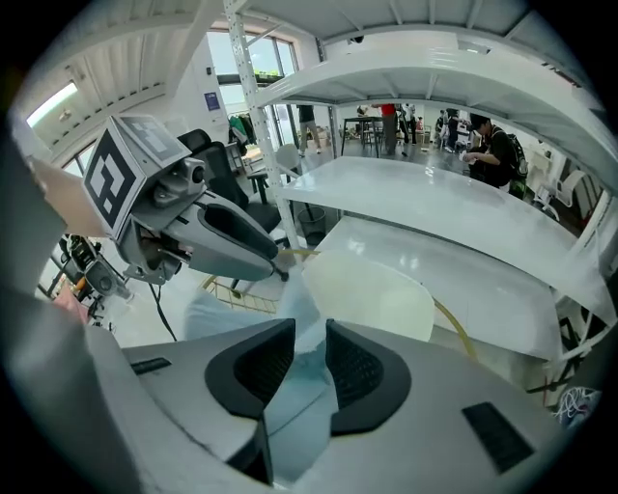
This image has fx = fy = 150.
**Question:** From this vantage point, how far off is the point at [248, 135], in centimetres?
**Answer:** That's 292.9 centimetres.

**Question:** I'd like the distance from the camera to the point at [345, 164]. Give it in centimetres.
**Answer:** That's 72.9 centimetres.

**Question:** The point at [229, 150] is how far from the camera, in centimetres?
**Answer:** Roughly 287.8 centimetres from the viewpoint.

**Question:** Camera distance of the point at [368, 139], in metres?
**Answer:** 3.005 metres.

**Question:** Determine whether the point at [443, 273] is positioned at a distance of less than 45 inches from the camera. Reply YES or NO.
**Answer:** YES

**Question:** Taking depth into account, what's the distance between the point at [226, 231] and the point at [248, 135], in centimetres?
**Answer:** Around 408.8 centimetres, point to point.

